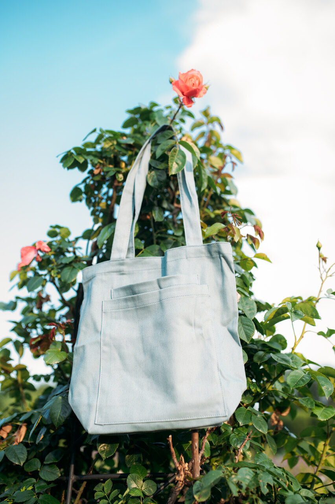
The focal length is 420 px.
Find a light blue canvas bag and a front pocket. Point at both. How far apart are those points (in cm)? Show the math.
Light blue canvas bag: pixel (157, 327), depth ≈ 81.0 cm
Front pocket: pixel (158, 358), depth ≈ 78.5 cm
Difference across the image ≈ 5.4 cm
Depth difference = 81.0 - 78.5 = 2.5 cm
Distance = √(difference across the image² + depth difference²) = √(5.4² + 2.5²) = 6.0 cm
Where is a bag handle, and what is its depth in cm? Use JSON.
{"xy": [137, 199], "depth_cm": 100.0}
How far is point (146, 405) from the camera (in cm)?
76.1
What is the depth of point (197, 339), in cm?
78.4
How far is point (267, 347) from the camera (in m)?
0.956
